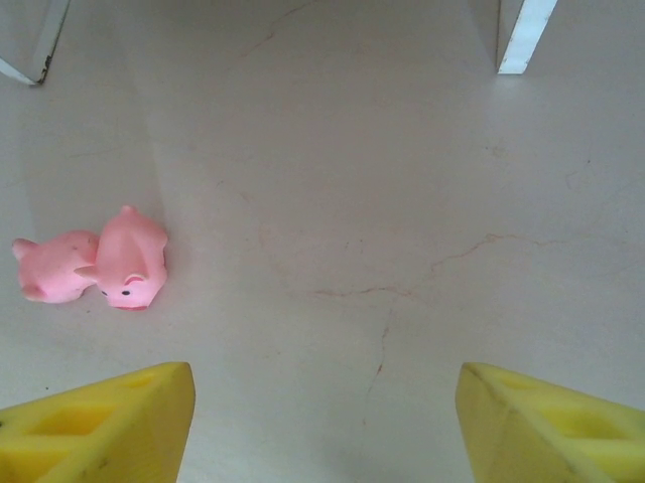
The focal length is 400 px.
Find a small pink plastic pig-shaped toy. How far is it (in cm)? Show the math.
Pixel: (128, 272)
Edges: (105, 295), (155, 224)
Size in pixels = √((155 - 105)² + (295 - 224)²) = 87 px
True size ≈ 3.9 cm
Depth = focal length · true size / size in pixels = 400 · 3.9 / 87 = 17.9 cm
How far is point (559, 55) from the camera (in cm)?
18.9
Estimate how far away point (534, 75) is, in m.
0.189
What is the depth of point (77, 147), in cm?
23.3
